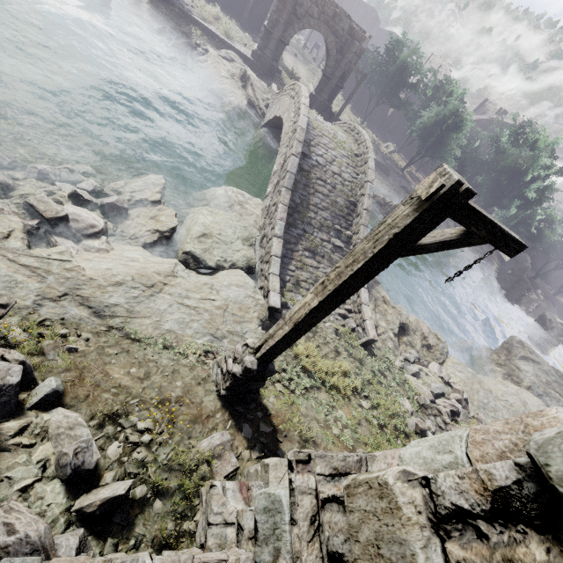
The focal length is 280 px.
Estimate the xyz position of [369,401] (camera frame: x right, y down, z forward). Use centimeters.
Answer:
(229, 311, 729)

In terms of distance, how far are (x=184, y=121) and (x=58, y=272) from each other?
44.2 feet

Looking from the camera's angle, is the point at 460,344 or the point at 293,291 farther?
the point at 460,344

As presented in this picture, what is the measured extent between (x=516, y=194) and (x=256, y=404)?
41.6m

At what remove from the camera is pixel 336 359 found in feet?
26.7

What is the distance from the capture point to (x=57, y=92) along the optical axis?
11.2 meters

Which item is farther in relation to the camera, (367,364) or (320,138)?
(320,138)

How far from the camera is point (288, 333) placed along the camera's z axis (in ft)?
12.8

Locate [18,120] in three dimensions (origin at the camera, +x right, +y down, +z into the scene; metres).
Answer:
(-8.25, -5.07, 8.84)

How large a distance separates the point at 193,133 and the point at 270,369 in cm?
1517

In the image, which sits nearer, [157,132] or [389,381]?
[389,381]

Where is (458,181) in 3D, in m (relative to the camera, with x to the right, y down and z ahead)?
(1.42, -0.80, 2.26)

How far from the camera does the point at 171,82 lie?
17.3 meters

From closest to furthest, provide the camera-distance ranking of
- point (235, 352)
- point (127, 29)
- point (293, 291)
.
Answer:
point (235, 352) < point (293, 291) < point (127, 29)

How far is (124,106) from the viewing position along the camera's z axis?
525 inches

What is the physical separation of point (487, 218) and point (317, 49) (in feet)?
207

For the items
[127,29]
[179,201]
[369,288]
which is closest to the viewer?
[179,201]

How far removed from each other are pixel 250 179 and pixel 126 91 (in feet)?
24.3

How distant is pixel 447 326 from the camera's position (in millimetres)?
20328

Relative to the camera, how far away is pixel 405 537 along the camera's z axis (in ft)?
5.02

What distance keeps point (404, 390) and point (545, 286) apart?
216 ft

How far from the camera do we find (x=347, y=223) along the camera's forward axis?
12.1 meters

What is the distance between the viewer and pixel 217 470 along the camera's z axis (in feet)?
13.1
